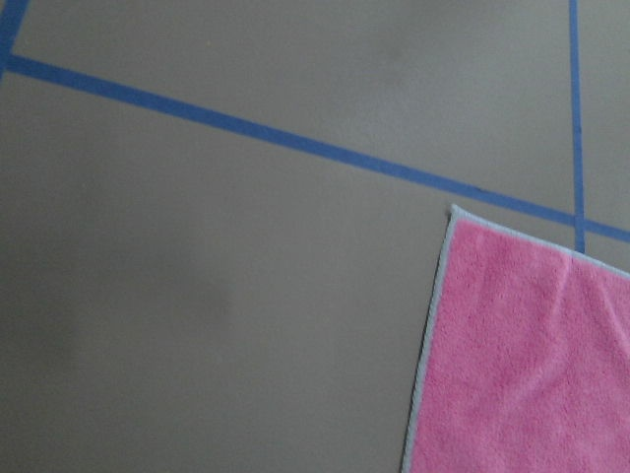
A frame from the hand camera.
- Please report the distance between the lens and the surface at (475, 373).
- 29.7 centimeters
- Depth estimate for the surface at (76, 337), please.
- 22.1 centimeters
- For this image, determine the depth of the surface at (399, 164).
- 30.7 centimeters
- How distant is the surface at (485, 352) from the surface at (277, 303)?
- 14.7 centimeters
- how far away is the surface at (277, 303) from the camera in this shot
- 26.1 centimeters
- Using depth, how far is the surface at (411, 311) from the surface at (475, 373)?
- 6.0 centimeters
- Along the viewing direction, how far away is the surface at (411, 311)?
- 29.2 centimeters
